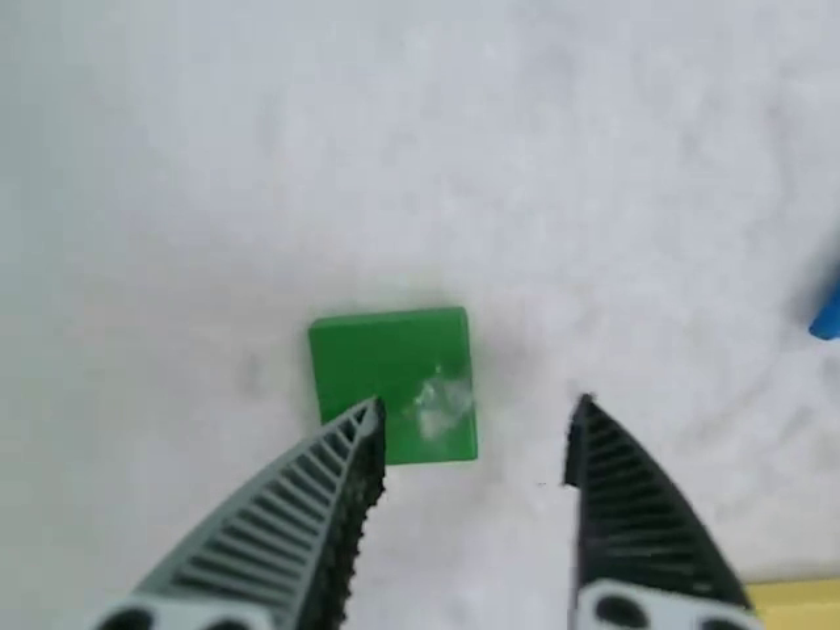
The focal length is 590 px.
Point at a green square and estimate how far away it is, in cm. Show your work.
Position in the image: (395, 381)
Opposite edges: (317, 395), (471, 382)
Size in pixels = sqrt((471 - 317)^2 + (395 - 382)^2) = 155 px
Physical size: about 3.6 cm
Distance from the camera = focal length * physical size / size in pixels = 590 * 3.6 / 155 = 13.7 cm
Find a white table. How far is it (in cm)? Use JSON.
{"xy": [591, 158], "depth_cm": 13.0}
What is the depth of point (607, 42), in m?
0.125
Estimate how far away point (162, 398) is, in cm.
14.6
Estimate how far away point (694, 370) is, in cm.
14.0
